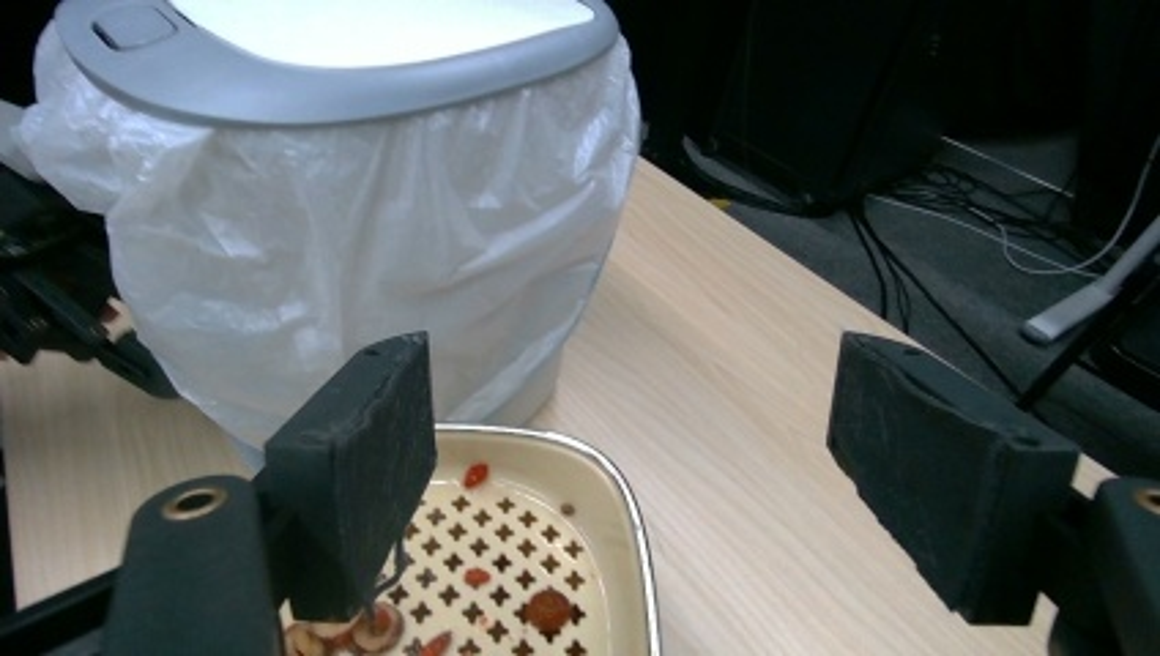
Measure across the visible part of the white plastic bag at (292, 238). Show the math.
Physical size ≈ 19.1 cm
Endpoints: (110, 233), (608, 248)
Size in the image = √((608 - 110)² + (248 - 233)²) = 498 px
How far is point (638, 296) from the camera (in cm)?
51.1
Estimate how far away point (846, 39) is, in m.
1.495
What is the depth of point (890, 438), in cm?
8.2
